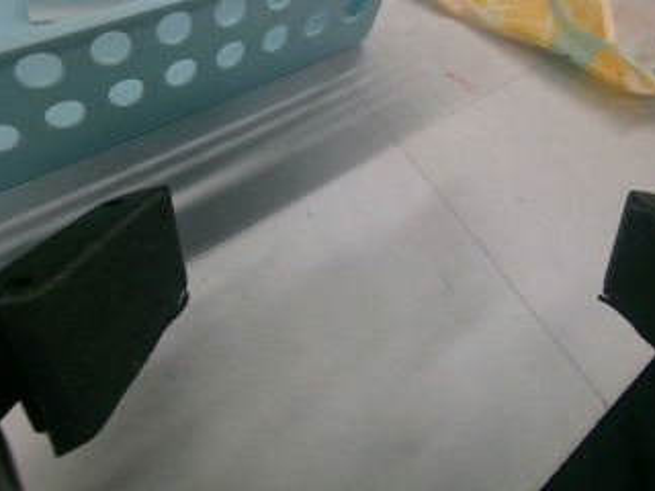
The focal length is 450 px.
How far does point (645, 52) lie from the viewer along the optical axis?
0.19m

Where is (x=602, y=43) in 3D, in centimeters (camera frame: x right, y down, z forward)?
(11.7, -8.6, 17.8)

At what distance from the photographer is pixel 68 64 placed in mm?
99

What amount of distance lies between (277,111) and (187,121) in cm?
2.9

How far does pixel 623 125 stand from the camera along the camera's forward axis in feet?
0.58

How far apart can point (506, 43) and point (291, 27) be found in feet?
0.34

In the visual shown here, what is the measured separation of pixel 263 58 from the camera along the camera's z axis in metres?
0.14

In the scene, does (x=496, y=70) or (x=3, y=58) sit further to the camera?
(x=496, y=70)

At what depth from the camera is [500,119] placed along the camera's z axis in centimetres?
16.6

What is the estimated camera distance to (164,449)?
0.360 ft

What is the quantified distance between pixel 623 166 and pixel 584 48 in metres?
0.06

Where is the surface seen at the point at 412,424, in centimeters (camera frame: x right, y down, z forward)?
(2.3, 4.9, 12.0)

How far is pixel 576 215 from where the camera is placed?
6.11 inches

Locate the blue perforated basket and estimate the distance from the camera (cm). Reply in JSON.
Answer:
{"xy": [84, 70], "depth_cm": 10.3}

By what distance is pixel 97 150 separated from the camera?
0.437ft

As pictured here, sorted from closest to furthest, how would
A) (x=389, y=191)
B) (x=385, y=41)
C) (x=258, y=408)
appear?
(x=258, y=408), (x=389, y=191), (x=385, y=41)

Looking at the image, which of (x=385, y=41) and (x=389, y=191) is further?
(x=385, y=41)

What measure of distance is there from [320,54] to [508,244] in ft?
0.30
